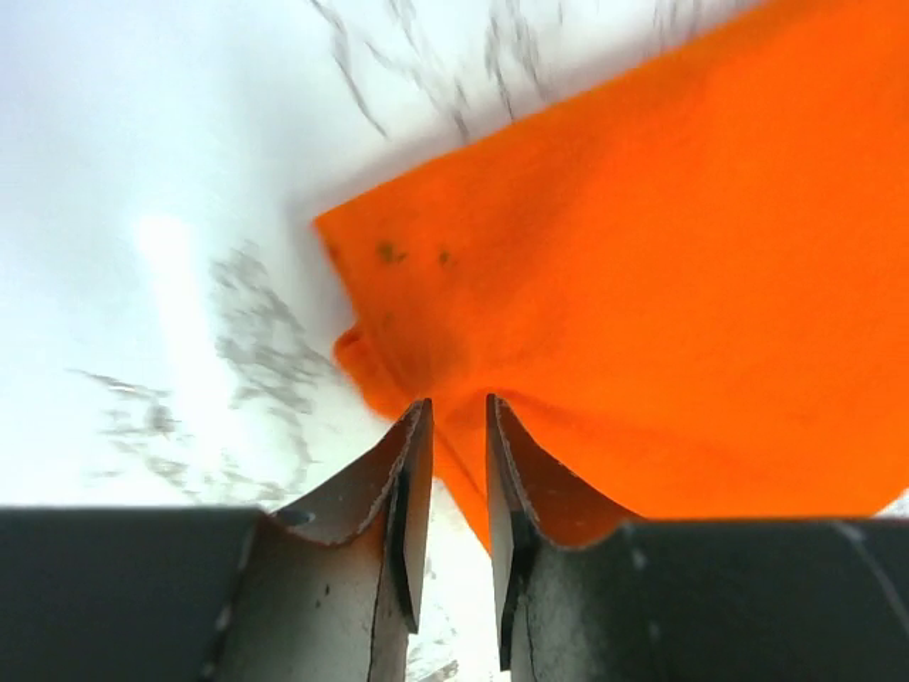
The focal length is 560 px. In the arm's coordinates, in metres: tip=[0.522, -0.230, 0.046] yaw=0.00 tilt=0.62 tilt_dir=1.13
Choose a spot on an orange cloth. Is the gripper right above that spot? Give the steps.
Orange cloth: pixel (663, 263)
Going straight down, the gripper lands at: (438, 385)
Error right in the picture ≈ 0.073 m
Error up in the picture ≈ 0.033 m
Picture right, in the arm's axes = (cos(yaw), sin(yaw)) = (cos(0.00), sin(0.00)) = (1.000, 0.000)
Picture up, in the arm's axes = (-sin(yaw), cos(yaw)) = (0.000, 1.000)
Move = error right × picture right + error up × picture up = 0.073 × (1.000, 0.000) + 0.033 × (0.000, 1.000) = (0.073, 0.033) m
Goal = tip + move = (0.522, -0.230) + (0.073, 0.033) = (0.595, -0.197) m
Distance to move = √(0.073² + 0.033²) = 0.080 m
Lined up (within 0.02 m)? 0.080 ≥ 0.02, so no
